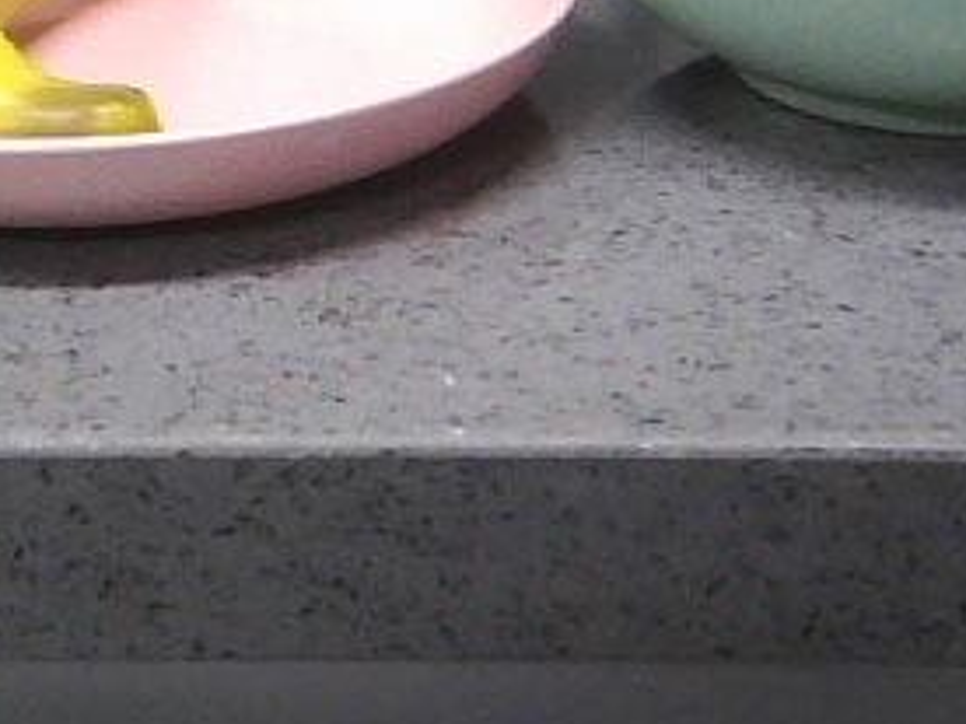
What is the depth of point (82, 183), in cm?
28.3
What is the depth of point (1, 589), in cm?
26.0
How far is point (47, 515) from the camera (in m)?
0.254
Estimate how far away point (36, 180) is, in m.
0.281
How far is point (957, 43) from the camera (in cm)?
30.4
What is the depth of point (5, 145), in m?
0.279
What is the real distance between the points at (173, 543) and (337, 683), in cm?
5.1
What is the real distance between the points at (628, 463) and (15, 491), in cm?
9.0
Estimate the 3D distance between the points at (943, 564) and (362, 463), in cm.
8.8
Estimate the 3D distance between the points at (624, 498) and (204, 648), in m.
0.069
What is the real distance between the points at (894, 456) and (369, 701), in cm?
10.1
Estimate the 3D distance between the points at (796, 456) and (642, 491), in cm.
2.3
